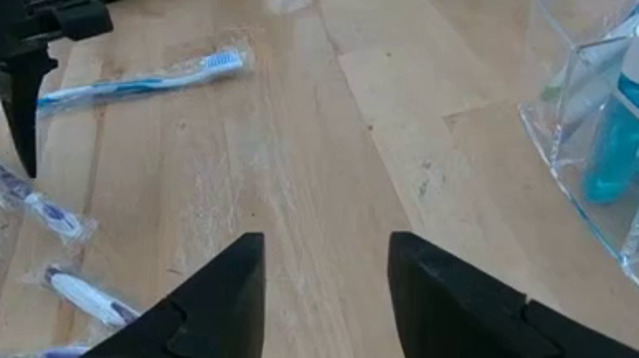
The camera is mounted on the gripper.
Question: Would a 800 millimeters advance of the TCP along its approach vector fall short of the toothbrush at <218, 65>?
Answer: no

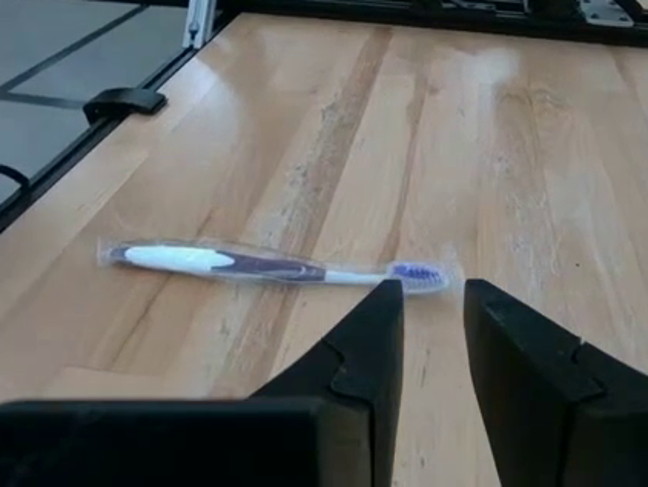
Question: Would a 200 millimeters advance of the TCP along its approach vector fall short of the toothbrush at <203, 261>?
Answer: no

